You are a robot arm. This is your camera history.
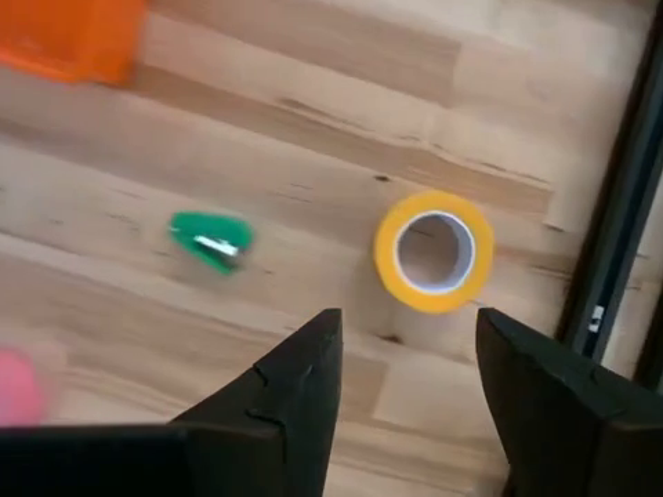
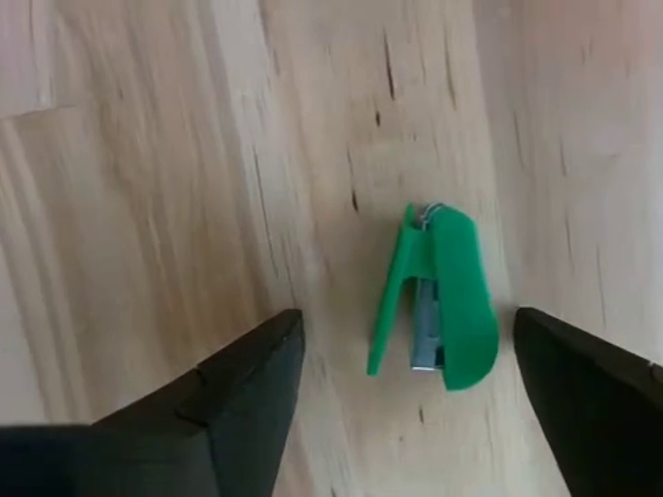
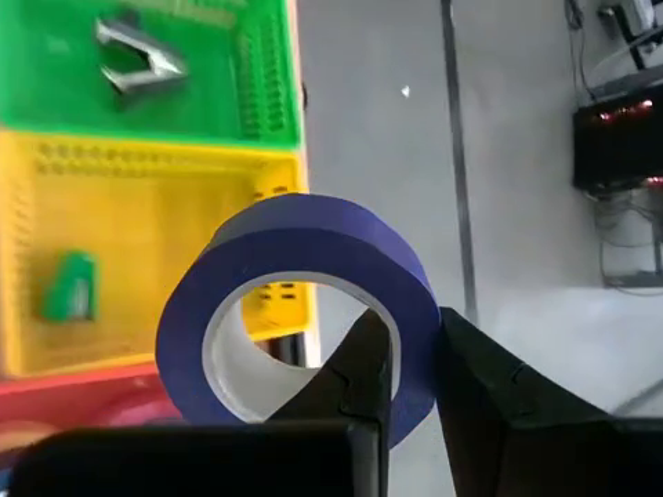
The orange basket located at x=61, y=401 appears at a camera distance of 0.224 m.
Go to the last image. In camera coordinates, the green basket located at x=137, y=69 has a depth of 0.283 m.
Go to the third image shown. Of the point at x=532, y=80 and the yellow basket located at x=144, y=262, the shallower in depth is the yellow basket located at x=144, y=262.
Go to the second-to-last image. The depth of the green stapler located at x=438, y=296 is 0.098 m.
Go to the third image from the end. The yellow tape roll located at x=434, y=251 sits 0.247 m from the camera.
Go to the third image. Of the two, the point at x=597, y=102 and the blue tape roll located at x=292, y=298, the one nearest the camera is the blue tape roll located at x=292, y=298.
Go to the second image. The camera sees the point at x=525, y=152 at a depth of 0.101 m.
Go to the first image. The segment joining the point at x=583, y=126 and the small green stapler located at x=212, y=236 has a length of 0.214 m.
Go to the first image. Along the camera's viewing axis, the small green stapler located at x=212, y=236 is 0.237 m out.
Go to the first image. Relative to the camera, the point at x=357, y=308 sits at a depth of 0.250 m.
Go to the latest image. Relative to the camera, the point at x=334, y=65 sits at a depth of 1.468 m.
